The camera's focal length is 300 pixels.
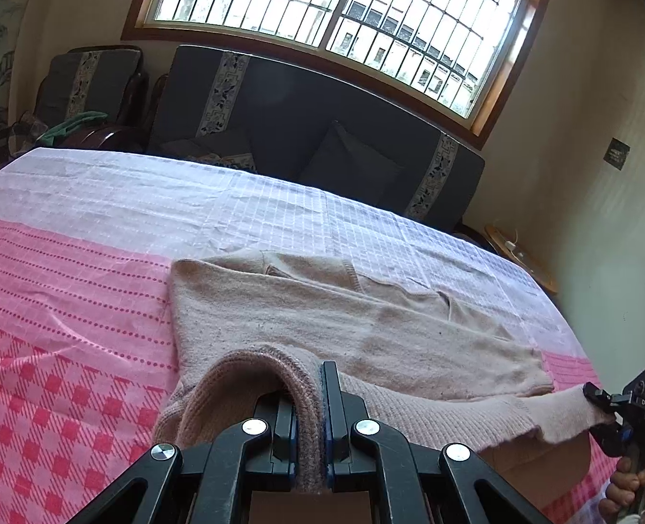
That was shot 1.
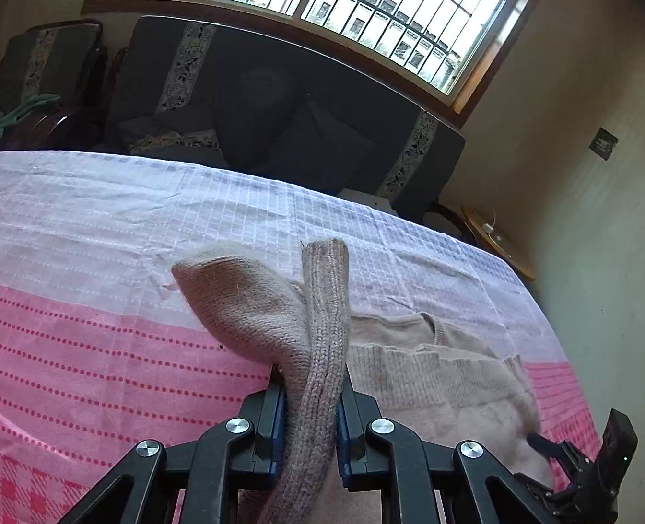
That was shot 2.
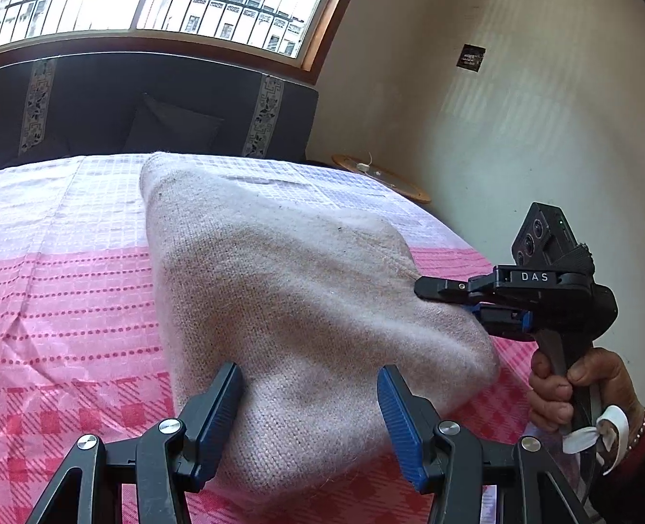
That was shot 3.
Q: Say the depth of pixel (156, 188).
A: Pixel (156, 188) sits about 17.5 centimeters away.
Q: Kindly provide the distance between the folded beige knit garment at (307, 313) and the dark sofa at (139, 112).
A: About 113.9 centimeters, straight-line.
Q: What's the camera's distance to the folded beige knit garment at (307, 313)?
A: The camera is 13.5 centimeters from the folded beige knit garment at (307, 313).
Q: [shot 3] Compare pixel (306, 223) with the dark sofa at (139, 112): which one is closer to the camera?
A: Should be pixel (306, 223).
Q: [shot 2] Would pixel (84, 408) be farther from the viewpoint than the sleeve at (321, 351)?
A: Yes.
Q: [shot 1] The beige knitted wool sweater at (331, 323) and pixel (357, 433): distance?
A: 17.5 centimeters or so.
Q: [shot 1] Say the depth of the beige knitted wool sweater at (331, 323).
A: Depth: 24.9 centimeters.
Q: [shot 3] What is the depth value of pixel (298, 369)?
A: The camera is 12.0 centimeters from pixel (298, 369).
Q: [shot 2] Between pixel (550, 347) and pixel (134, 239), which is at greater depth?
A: That would be pixel (550, 347).
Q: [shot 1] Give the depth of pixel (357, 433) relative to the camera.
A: 7.4 centimeters from the camera.
